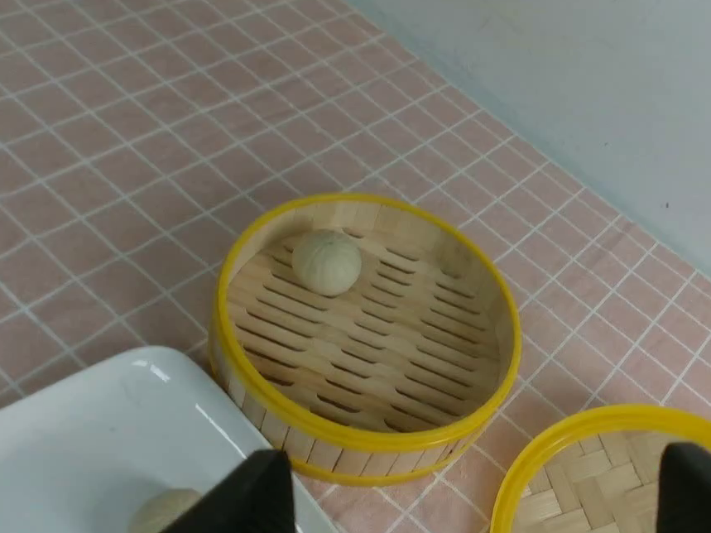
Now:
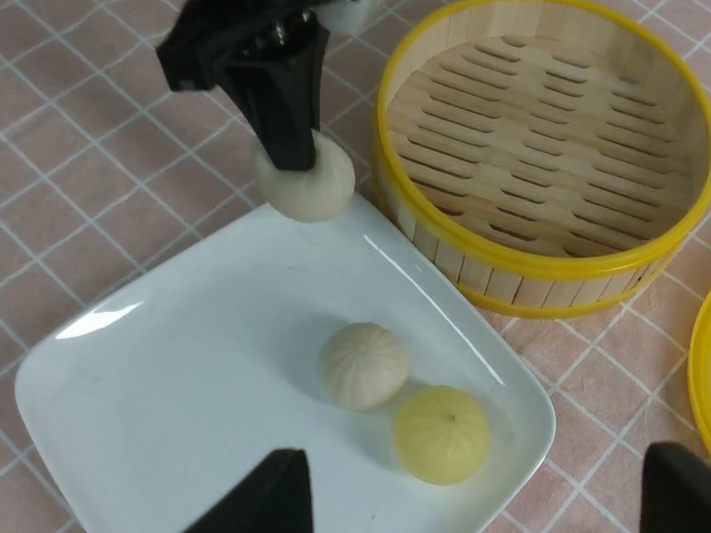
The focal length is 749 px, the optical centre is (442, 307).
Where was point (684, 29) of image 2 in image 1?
[501, 233]
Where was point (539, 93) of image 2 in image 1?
[372, 279]
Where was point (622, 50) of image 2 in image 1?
[445, 248]
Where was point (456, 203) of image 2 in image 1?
[287, 374]
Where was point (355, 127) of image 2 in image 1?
[196, 295]
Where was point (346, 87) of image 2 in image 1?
[192, 258]
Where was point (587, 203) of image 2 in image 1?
[408, 380]
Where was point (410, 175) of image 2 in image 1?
[245, 345]
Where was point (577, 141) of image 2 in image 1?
[402, 323]
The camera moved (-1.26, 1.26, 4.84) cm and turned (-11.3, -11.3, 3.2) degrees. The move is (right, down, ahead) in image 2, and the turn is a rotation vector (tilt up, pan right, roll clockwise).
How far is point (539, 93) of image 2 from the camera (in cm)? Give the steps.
Same point in image 1: (372, 279)
Lens distortion: small
Corrected for the turn = (372, 279) rotated by (11.3, 11.3, -3.2) degrees = (515, 127)
Disparity in y = 127 - 93 = 34 px
Pixels from centre = 127 - 307 = -180 px
Depth = (focal length * move down - pixels from centre * move ahead) / disparity = (749 * 1.26 - (-180) * 4.84) / 34 = (943.74 - (-871.2)) / 34 = 1814.94 / 34 = 53.4 cm
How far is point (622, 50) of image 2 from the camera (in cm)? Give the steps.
Same point in image 1: (445, 248)
Lens distortion: small
Corrected for the turn = (445, 248) rotated by (11.3, 11.3, -3.2) degrees = (590, 87)
Disparity in y = 87 - 50 = 37 px
Pixels from centre = 87 - 307 = -220 px
Depth = (focal length * move down - pixels from centre * move ahead) / disparity = (749 * 1.26 - (-220) * 4.84) / 37 = (943.74 - (-1064.8)) / 37 = 2008.54 / 37 = 54.3 cm
